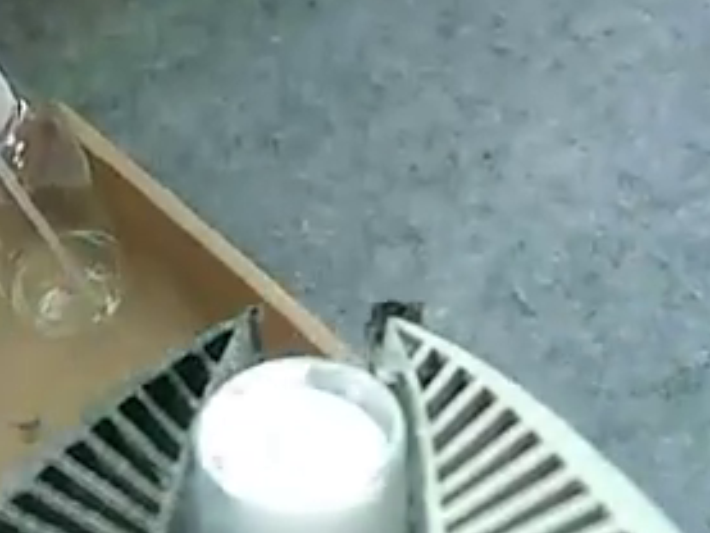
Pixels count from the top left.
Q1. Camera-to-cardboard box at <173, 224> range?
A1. 32.4 centimetres.

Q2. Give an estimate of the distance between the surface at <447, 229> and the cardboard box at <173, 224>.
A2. 8.8 centimetres.

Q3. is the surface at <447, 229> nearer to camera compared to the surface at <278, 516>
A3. No.

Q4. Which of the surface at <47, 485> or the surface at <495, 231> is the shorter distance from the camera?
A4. The surface at <47, 485>.

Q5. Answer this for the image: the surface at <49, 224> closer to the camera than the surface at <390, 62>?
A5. Yes.

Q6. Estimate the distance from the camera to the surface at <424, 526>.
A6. 10.2 centimetres.

